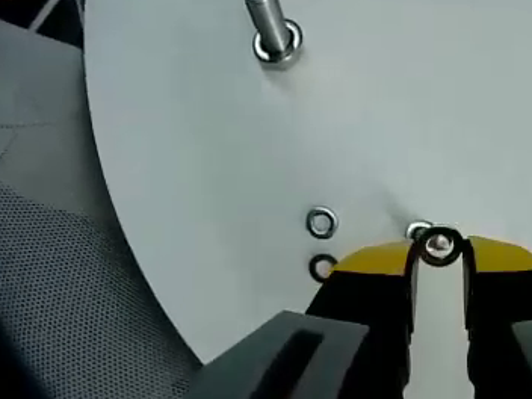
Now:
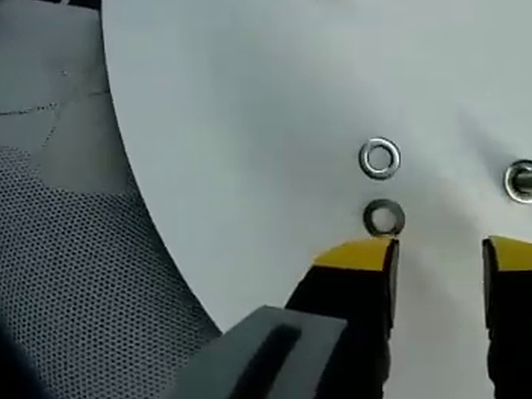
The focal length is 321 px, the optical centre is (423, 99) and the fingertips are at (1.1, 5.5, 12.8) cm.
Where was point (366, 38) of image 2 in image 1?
[315, 124]
